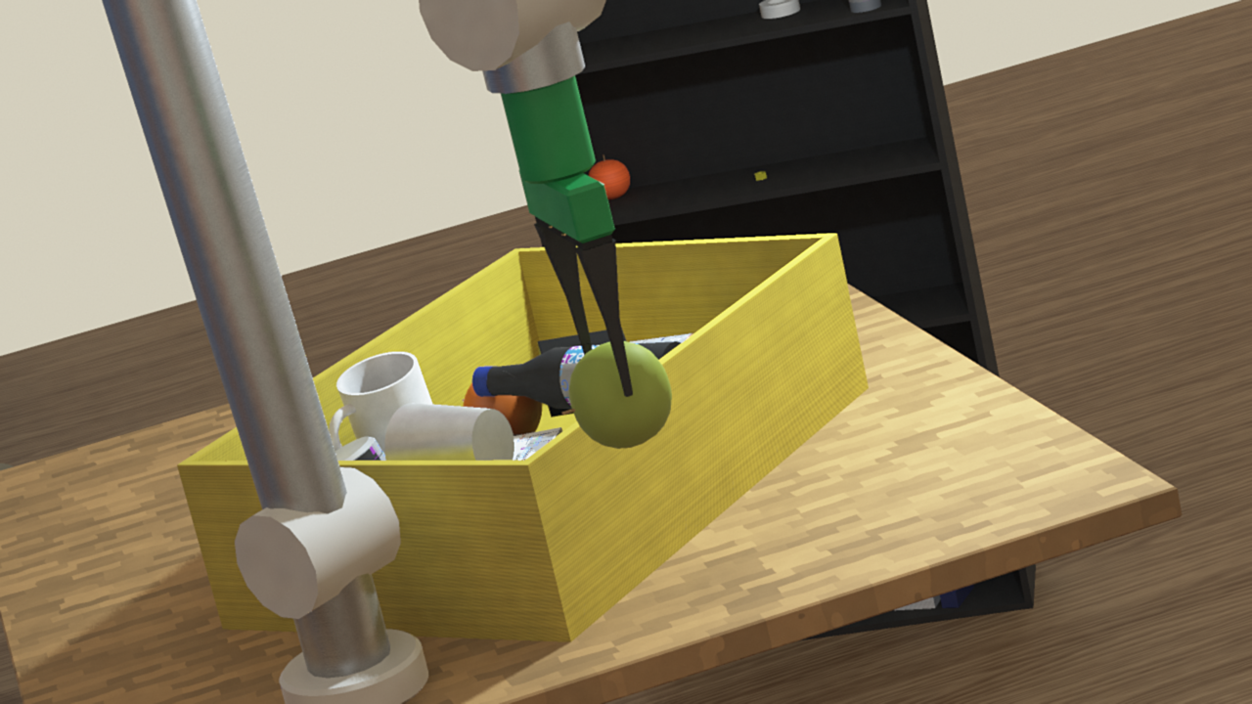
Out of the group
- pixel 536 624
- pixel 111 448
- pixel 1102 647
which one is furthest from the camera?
pixel 1102 647

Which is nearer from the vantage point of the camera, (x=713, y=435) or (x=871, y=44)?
(x=713, y=435)

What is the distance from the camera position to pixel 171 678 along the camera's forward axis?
2821 mm

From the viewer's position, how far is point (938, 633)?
469.4 centimetres

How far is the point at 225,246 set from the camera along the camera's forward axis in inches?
99.83

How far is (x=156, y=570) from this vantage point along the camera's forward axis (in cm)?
311.1

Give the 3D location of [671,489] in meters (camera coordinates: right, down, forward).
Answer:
(0.042, 0.128, 2.840)

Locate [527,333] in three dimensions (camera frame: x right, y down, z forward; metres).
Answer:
(-0.107, -0.020, 3.332)

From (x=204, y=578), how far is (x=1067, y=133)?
4.537 meters

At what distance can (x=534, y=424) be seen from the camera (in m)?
3.063

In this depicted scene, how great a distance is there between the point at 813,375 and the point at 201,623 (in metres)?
0.655

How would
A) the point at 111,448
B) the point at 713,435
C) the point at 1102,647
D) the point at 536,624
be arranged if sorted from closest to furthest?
the point at 536,624
the point at 713,435
the point at 111,448
the point at 1102,647

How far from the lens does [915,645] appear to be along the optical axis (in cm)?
466.8

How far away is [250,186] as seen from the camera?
2553 millimetres

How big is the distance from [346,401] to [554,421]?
0.373 meters

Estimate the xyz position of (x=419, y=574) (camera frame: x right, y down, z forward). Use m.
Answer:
(-0.187, 0.201, 2.757)

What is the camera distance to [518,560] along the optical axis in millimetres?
2690

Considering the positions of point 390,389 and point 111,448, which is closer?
point 390,389

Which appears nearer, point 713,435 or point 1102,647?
point 713,435

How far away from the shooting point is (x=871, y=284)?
15.552 ft

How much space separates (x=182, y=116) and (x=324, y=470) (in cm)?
32.7

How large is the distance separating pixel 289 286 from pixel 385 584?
15.680ft

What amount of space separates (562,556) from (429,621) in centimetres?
16.2
